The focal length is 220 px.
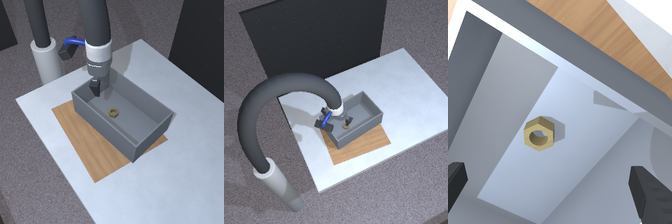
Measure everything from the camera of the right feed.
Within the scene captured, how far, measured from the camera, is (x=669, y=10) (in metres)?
0.157

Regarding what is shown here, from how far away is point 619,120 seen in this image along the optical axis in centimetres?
19.7

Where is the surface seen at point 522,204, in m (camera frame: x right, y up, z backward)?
(-0.043, -0.107, -0.258)

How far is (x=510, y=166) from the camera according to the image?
0.761 ft

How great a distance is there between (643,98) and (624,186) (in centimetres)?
7.6

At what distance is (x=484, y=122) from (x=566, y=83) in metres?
0.086

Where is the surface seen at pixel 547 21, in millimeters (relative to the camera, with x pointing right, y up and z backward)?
(-8, 57, -141)

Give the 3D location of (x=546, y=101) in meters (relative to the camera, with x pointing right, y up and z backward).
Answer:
(-0.012, 0.009, -0.194)

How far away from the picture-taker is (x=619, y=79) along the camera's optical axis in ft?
0.407

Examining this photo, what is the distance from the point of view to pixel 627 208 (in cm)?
14.9

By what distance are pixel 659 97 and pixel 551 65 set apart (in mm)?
84

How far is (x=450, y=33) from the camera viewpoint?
0.092 metres

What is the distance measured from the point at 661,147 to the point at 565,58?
0.097m

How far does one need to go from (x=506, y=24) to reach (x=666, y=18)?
12.5 cm

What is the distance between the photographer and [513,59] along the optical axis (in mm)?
178

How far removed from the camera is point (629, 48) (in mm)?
171

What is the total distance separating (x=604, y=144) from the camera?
211mm

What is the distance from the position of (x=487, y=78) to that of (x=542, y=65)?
0.158 ft
